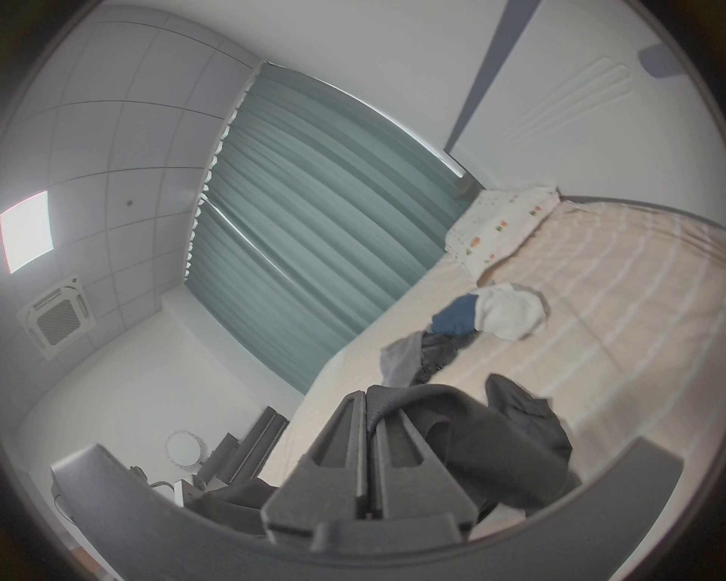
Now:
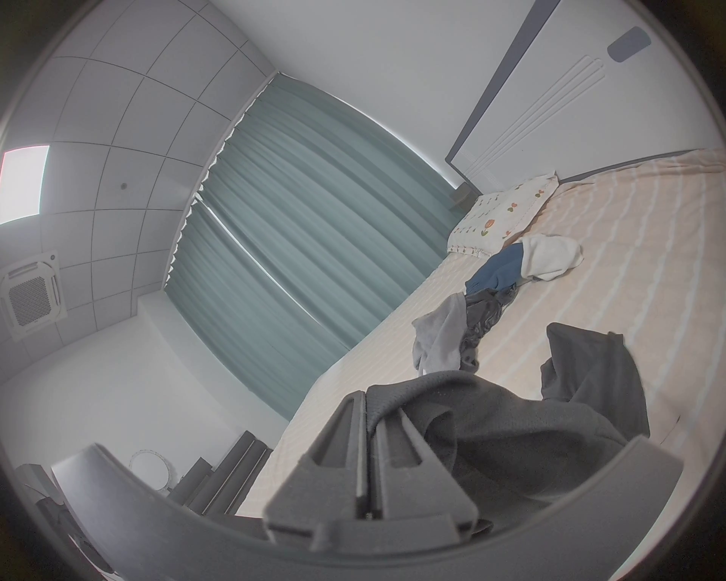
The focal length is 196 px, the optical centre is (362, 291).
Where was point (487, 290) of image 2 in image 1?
[445, 333]
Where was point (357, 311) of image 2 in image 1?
[362, 301]
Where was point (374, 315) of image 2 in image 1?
[376, 304]
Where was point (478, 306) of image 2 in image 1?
[432, 349]
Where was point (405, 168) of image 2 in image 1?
[404, 156]
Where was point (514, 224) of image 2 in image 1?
[500, 246]
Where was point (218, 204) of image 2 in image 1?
[223, 203]
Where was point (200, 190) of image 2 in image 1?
[204, 190]
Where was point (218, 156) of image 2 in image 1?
[217, 155]
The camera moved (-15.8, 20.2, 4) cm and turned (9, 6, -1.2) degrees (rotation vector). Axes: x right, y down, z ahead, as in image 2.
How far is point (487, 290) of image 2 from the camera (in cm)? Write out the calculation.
Match in image 1: (445, 333)
Lens distortion: too large to triangulate
Depth ≈ 45.5 cm
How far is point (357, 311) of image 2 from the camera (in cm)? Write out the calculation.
Match in image 1: (362, 301)
Lens distortion: small
With the camera's turn undone = (362, 301) rotated by (-9, -6, 1.2) degrees = (341, 332)
Shift in y = 332 − 311 = 21 px
Pixels from centre = 332 − 291 = 41 px
Depth = (focal length × move down − pixels from centre × move ahead) / shift = (196 × 20.2 − 41 × 4) / 21 = (3959.2 − 164) / 21 = 3795.2 / 21 = 180.7 cm
